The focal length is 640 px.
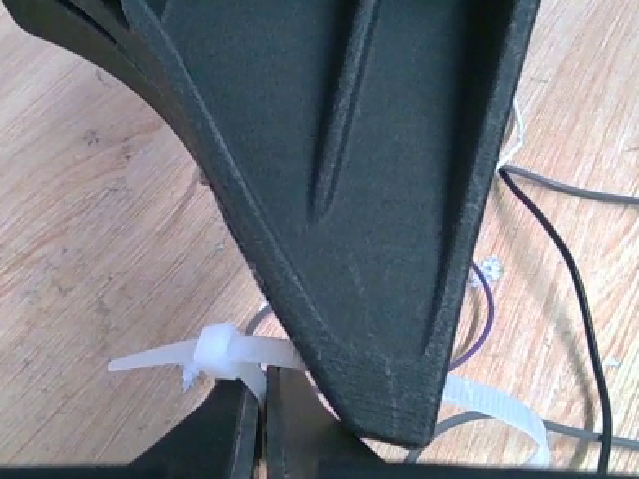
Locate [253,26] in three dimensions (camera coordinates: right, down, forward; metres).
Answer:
(-0.011, -0.034, 0.105)

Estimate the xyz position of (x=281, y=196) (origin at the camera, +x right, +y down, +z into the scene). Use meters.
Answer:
(-0.006, -0.006, 0.098)

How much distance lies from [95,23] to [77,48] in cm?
1.8

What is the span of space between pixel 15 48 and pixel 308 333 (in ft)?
1.022

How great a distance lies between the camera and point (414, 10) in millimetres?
107

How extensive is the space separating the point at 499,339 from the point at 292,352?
0.462 feet

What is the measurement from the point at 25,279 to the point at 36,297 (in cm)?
1.1

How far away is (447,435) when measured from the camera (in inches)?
8.17

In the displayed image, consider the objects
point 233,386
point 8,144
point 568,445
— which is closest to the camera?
point 233,386

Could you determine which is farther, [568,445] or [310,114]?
[568,445]

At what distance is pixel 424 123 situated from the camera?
10.2 cm

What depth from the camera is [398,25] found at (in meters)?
0.106

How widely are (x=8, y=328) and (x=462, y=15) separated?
19.9cm

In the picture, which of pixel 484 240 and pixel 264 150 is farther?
pixel 484 240

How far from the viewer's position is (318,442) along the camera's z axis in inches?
3.49

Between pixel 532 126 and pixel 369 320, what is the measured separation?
22.8 cm

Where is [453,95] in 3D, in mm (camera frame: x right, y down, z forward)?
(21, -22, 103)

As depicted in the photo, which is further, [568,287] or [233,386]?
[568,287]

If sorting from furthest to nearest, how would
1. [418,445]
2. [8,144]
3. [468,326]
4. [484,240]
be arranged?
1. [8,144]
2. [484,240]
3. [468,326]
4. [418,445]

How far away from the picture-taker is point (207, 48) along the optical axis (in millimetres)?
104

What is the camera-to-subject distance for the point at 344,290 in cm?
9.5

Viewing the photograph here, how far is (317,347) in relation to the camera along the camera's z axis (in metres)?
0.092

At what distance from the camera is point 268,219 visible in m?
0.097
